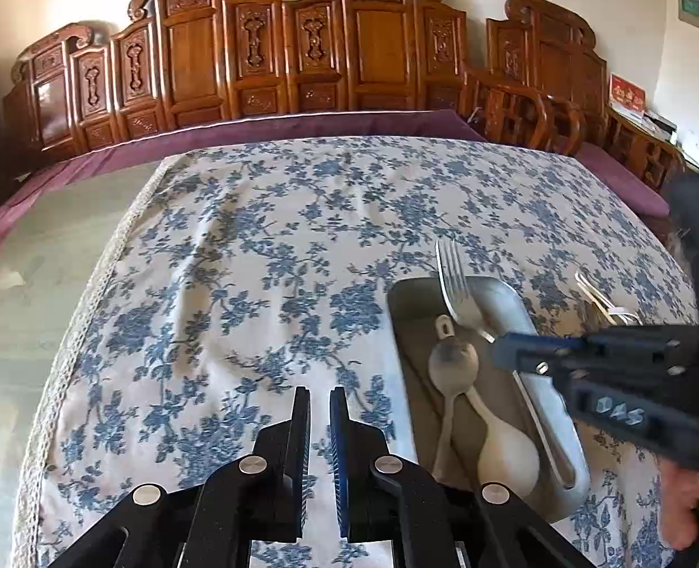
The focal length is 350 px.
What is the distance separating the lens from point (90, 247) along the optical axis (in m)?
0.406

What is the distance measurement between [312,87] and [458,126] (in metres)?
0.546

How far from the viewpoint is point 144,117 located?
42.64 inches

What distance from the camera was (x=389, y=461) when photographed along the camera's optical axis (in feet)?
0.257

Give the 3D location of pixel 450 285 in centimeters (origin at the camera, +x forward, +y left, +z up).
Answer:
(30.0, -9.1, -0.1)

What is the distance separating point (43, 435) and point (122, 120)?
1348 millimetres

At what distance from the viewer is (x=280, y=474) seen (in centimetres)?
7.4

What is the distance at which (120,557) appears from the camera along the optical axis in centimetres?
3.7

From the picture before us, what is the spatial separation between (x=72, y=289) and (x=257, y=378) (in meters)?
0.301

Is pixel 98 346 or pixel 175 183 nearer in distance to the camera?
pixel 98 346

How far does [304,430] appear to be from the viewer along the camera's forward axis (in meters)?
0.092

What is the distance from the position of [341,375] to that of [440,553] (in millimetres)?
231

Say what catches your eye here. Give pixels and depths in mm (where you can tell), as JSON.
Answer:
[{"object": "metal spoon", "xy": [453, 365], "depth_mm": 268}, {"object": "bare glass tabletop", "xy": [19, 295]}, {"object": "grey metal tray", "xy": [506, 295], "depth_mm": 288}, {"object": "metal fork", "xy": [455, 284], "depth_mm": 302}, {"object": "white plastic spoon", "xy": [506, 456], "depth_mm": 204}]

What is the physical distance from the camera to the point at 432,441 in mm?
237

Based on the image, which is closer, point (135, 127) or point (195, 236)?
point (195, 236)

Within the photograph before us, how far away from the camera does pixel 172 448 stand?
0.721ft

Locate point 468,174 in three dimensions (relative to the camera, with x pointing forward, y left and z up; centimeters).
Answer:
(56.3, -21.2, 19.4)

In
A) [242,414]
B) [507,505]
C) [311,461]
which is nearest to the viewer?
[507,505]
